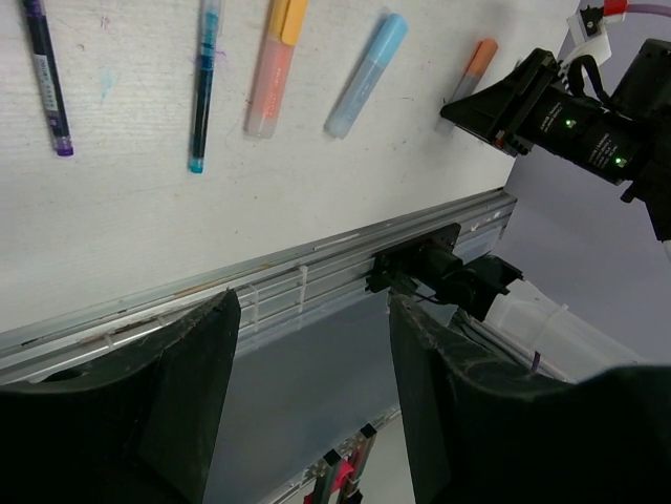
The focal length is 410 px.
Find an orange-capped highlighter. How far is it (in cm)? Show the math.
Pixel: (268, 104)
Opposite edges: (261, 63), (289, 70)
Size in pixels = sqrt((289 - 261)^2 + (70 - 63)^2) = 29 px
Physical size ≈ 2.1 cm
Distance = focal length * physical size / size in pixels = 410 * 2.1 / 29 = 29.7 cm
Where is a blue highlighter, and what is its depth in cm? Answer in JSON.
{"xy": [390, 37], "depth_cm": 36.7}
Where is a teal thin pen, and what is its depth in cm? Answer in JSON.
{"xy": [199, 142], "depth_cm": 30.8}
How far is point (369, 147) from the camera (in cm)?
44.9
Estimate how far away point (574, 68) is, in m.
0.412
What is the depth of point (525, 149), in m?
0.474
